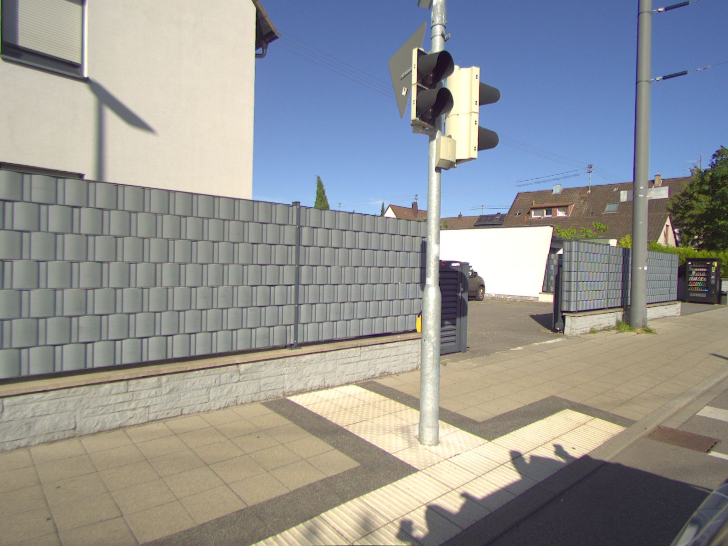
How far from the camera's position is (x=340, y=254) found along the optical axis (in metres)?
5.12

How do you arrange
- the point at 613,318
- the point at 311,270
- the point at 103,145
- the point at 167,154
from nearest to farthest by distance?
the point at 311,270 → the point at 103,145 → the point at 167,154 → the point at 613,318

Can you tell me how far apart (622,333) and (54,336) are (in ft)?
32.4

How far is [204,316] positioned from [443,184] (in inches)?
93.5

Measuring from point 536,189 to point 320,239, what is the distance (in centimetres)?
5593

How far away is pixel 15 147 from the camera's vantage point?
7025 mm

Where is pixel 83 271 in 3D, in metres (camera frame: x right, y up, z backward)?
(-2.14, 0.01, -3.44)

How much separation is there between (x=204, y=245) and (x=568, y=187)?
2183 inches

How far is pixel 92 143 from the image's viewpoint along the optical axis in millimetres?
7797

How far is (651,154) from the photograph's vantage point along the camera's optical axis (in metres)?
10.5

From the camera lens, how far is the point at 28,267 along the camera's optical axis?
3.23 meters

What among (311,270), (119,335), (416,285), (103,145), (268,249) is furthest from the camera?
(103,145)

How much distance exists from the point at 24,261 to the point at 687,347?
9.92m

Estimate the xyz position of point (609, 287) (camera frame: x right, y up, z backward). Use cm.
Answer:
(567, -31, -1044)

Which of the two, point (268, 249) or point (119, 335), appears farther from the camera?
point (268, 249)

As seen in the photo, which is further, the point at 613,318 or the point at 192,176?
the point at 613,318

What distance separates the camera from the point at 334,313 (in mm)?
5108

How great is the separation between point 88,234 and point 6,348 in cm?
92

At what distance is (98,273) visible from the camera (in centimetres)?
351

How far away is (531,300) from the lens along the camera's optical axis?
56.2 ft

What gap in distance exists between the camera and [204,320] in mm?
4054

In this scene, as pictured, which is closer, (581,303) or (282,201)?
(282,201)

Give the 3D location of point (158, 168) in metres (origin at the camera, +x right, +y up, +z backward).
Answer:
(-3.93, 1.92, -8.60)
